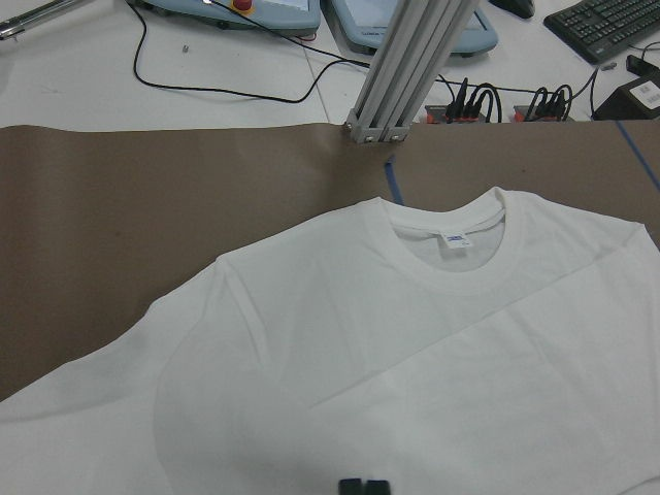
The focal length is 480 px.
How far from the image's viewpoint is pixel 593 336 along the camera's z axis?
489 millimetres

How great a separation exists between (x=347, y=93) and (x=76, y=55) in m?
0.38

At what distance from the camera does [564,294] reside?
0.51 m

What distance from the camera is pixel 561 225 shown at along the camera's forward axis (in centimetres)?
56.0

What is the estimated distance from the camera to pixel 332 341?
0.41 m

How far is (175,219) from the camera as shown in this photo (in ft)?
1.42

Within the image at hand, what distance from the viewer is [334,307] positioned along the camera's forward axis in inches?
16.88

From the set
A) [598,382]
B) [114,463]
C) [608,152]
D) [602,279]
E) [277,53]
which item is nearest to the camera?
[114,463]

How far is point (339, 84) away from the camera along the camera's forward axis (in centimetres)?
74.1

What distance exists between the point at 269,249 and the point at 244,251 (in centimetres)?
2.3

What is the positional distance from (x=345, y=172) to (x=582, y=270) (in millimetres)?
284

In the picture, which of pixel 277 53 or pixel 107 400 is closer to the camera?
pixel 107 400

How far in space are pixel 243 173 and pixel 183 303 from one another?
0.15 meters

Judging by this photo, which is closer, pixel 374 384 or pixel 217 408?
pixel 217 408

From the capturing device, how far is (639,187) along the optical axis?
2.091 ft

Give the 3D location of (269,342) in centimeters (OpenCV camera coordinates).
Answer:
(-5.0, 7.7, 39.7)

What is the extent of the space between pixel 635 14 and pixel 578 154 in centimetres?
72.5

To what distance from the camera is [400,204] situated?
512mm

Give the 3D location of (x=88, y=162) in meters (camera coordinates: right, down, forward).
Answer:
(-0.221, -0.080, 0.437)

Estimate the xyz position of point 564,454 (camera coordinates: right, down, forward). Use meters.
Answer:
(0.204, 0.177, 0.416)

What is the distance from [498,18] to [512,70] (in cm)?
15.9

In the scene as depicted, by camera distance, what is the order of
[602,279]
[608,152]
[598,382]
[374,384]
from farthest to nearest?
[608,152] → [602,279] → [598,382] → [374,384]
